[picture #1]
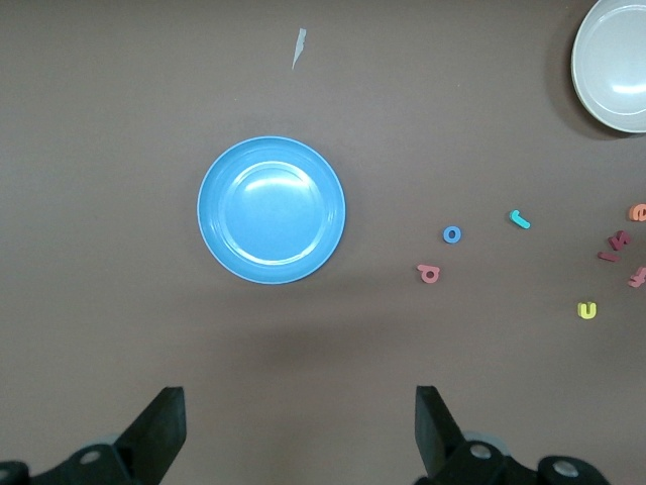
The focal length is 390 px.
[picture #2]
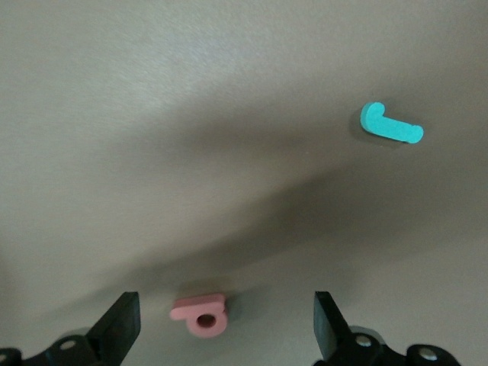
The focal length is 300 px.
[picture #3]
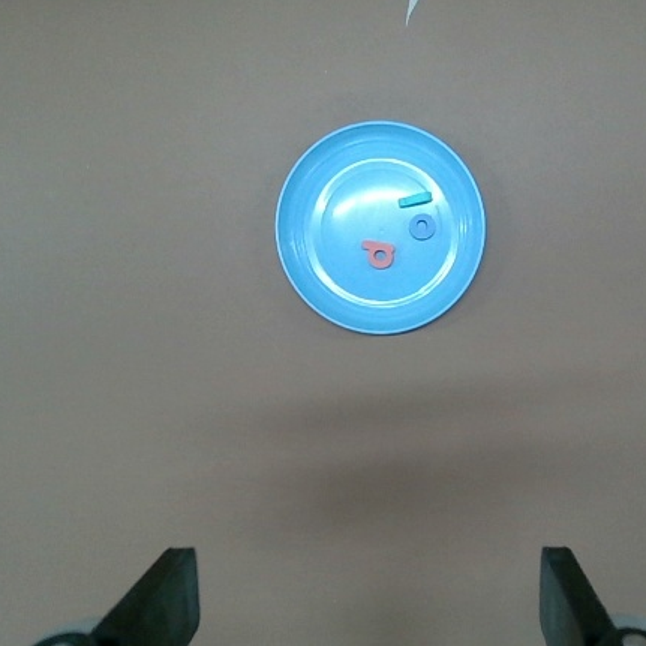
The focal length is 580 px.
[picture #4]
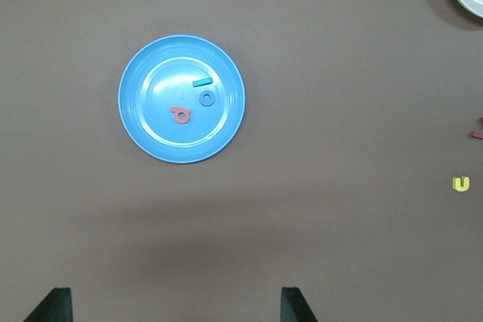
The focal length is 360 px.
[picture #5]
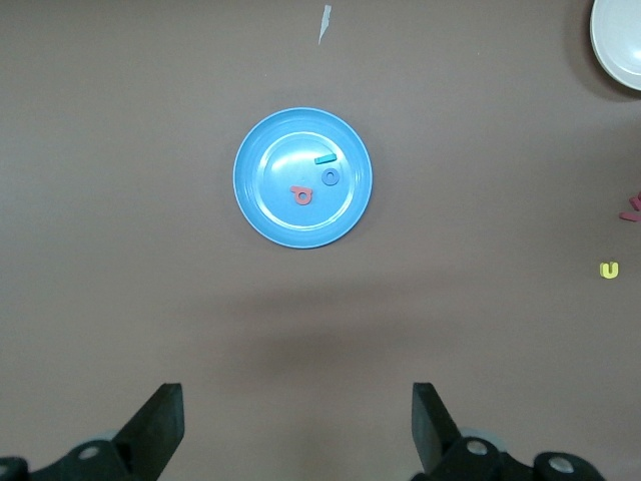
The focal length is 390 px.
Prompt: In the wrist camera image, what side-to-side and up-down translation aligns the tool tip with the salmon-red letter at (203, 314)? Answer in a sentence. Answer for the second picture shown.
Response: In the wrist camera view, aligning the jaws with the salmon-red letter at (203, 314) takes a move of 16 mm left and 18 mm down.

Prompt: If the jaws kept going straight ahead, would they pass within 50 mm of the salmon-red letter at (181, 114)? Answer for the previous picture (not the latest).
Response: No.

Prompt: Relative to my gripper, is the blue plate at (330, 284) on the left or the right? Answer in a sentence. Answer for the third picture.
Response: To reach the blue plate at (330, 284), the hand has to go left.

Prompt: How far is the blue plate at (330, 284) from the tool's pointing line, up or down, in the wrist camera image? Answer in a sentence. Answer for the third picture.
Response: In gripper coordinates, the vertical delta from the gripper's pointing axis to the blue plate at (330, 284) is 82 mm up.

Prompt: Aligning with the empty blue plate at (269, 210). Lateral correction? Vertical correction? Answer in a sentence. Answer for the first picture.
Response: Depth aside, aligning with the empty blue plate at (269, 210) needs a move of 68 mm left and 79 mm up.

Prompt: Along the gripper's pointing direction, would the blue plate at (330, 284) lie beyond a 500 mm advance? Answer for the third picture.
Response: No.

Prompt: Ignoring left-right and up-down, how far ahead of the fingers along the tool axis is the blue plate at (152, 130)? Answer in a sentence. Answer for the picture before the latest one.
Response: The forward distance from the fingertips along the tool axis to the blue plate at (152, 130) is 417 mm.

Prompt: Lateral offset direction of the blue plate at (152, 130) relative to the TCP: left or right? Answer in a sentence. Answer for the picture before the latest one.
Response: To center on the blue plate at (152, 130), the arm must translate left.

